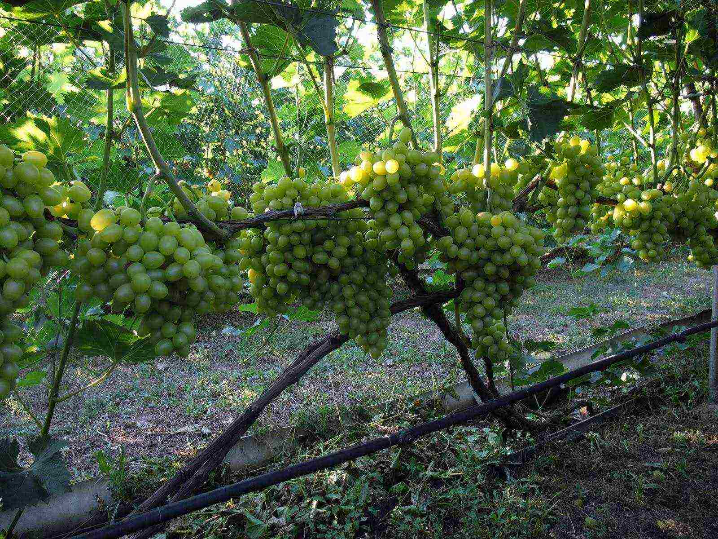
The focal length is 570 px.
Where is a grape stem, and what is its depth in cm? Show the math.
Pixel: (265, 93)
Opposite edges: (233, 0), (290, 174)
Apparent size = sqrt((290 - 233)**2 + (174 - 0)**2) = 183 px
True size ~ 25.6 cm
Distance = focal length * true size / apparent size = 570 * 25.6 / 183 = 79.7 cm
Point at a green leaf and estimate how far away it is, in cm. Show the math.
Pixel: (112, 342)
Opposite edges: (77, 332), (156, 354)
Apparent size = sqrt((156 - 77)**2 + (354 - 332)**2) = 82 px
True size ~ 11.2 cm
Distance = focal length * true size / apparent size = 570 * 11.2 / 82 = 77.9 cm
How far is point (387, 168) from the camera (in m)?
0.73
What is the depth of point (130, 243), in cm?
55.3
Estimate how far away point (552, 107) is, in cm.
87.3
